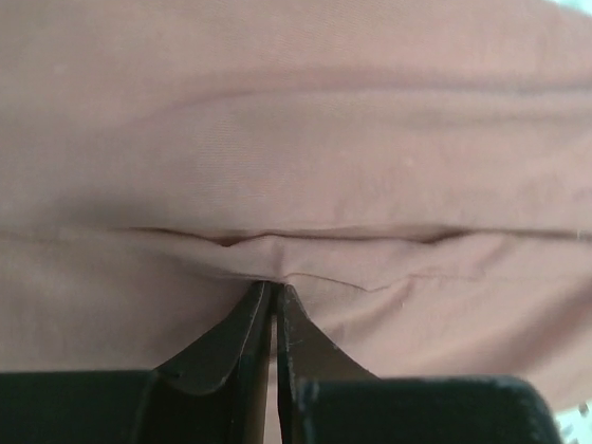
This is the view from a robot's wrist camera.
Query: what is distance of point <187, 159> to the camera
Use a full sentence.
Result: Point <187, 159> appears at a camera distance of 0.115 meters.
Query: checking depth order, point <503, 65> or point <87, 350> nearer the camera? Use a full sentence.
Result: Between point <503, 65> and point <87, 350>, the one more in the foreground is point <87, 350>.
Query: Estimate depth: point <128, 170>. Use a full sentence.
Result: Looking through the camera, point <128, 170> is about 0.111 meters away.
Query: the depth at point <230, 218>? Use a full sentence.
Result: Measured from the camera, point <230, 218> is 0.127 meters away.
